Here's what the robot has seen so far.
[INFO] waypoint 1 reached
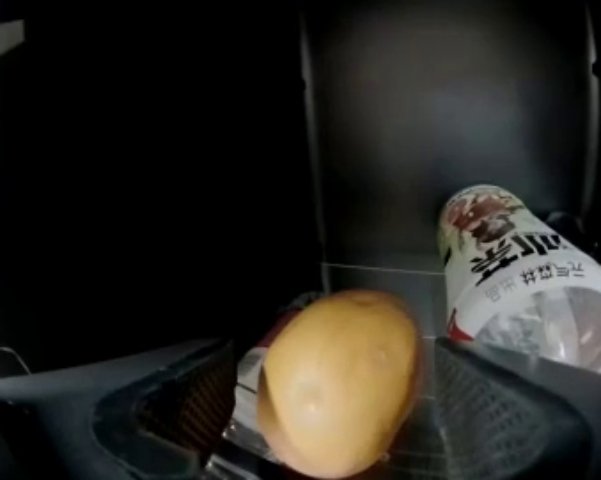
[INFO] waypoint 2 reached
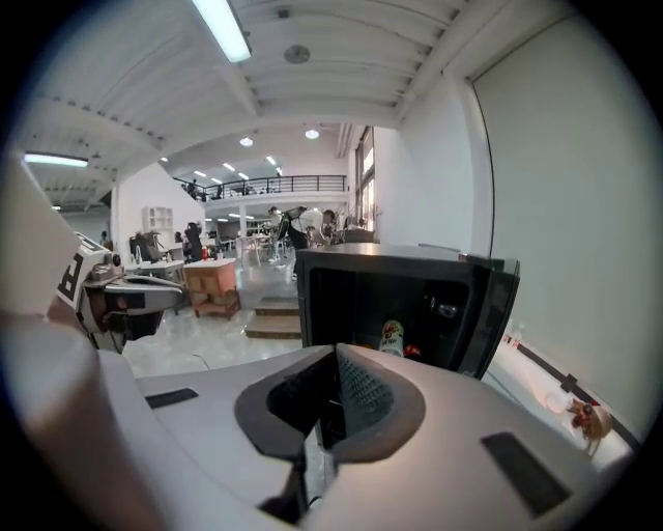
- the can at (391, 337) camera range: 19.7 in
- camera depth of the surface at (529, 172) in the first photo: 7.3 in
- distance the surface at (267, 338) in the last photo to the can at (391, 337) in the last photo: 66.3 in
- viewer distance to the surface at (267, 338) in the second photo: 67.5 in
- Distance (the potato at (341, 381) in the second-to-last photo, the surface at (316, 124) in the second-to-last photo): 10.2 in
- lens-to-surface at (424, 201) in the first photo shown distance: 9.6 in
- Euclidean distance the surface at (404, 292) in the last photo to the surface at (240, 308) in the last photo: 98.9 in
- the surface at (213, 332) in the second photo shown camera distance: 66.1 in
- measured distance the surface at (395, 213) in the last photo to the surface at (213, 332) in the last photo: 125.7 in
